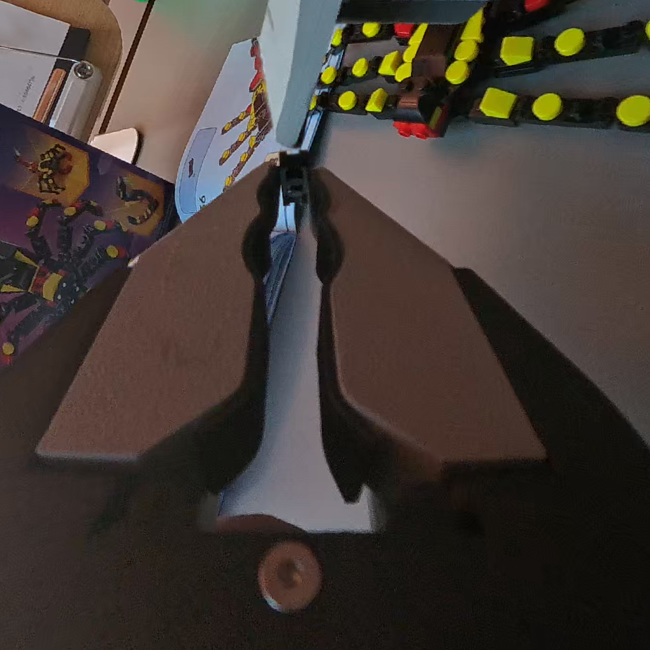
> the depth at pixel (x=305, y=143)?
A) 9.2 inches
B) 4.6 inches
A) 9.2 inches
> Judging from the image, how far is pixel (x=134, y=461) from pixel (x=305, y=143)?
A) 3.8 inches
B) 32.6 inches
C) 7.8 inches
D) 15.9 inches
C) 7.8 inches
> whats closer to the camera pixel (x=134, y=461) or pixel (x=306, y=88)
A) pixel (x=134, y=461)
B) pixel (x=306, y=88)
A) pixel (x=134, y=461)
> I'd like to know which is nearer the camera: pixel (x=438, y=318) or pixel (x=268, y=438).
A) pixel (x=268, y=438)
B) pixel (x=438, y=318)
B) pixel (x=438, y=318)
